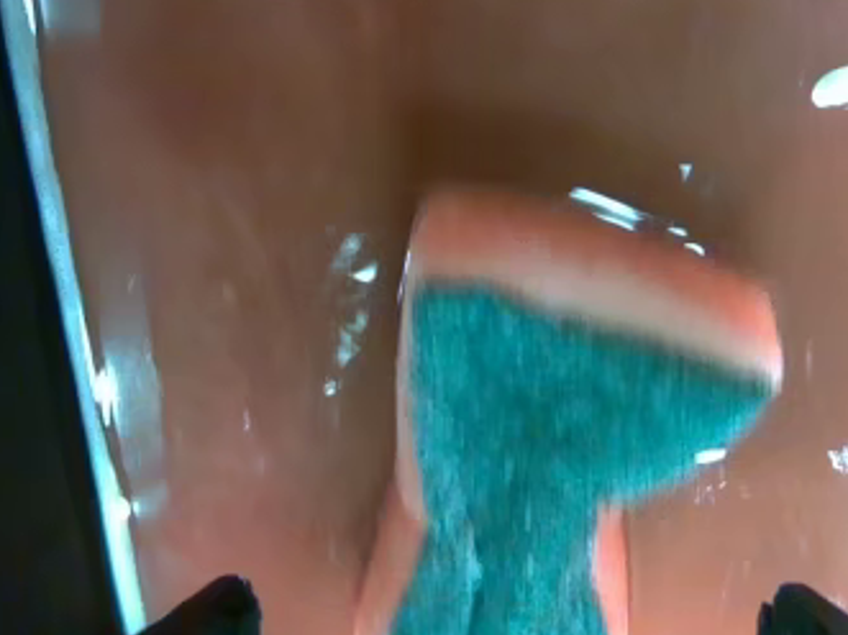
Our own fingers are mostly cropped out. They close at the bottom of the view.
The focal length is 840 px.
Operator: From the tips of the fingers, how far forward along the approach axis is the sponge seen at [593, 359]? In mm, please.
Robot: 26
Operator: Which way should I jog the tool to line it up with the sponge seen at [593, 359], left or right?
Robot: right
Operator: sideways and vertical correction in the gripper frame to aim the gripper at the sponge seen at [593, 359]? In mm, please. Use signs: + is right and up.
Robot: [11, 20]
